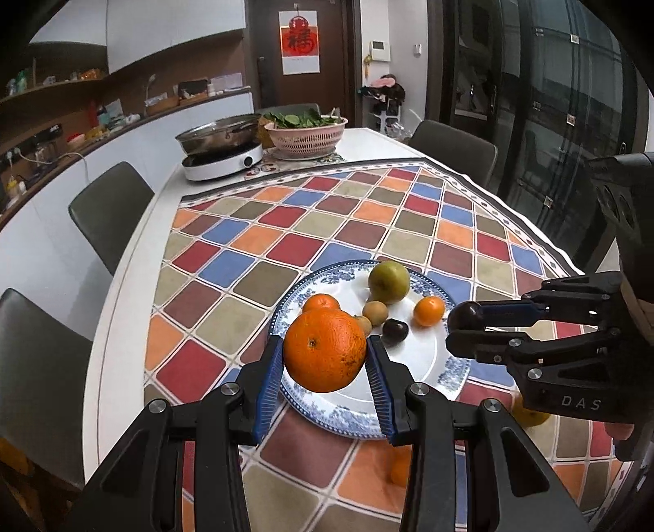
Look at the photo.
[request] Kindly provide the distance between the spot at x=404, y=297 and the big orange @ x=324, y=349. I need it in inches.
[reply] Approximately 8.6 inches
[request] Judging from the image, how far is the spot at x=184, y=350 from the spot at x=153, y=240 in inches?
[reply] Approximately 11.8 inches
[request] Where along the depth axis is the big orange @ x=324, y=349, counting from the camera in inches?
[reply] Approximately 3.9 inches
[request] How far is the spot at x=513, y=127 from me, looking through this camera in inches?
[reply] Approximately 36.7 inches
